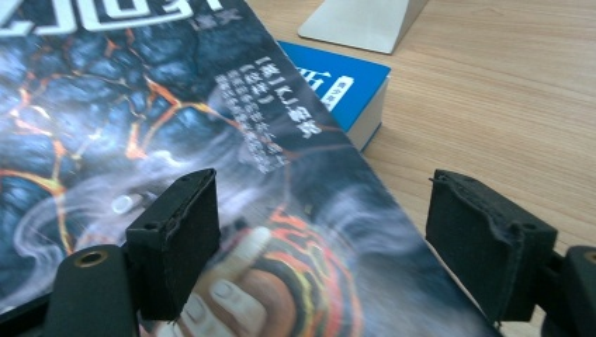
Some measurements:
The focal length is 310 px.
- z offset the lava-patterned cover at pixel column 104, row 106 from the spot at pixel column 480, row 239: 2.3 inches
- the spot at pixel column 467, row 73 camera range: 7.7 inches
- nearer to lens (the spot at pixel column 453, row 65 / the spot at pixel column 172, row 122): the spot at pixel column 172, row 122
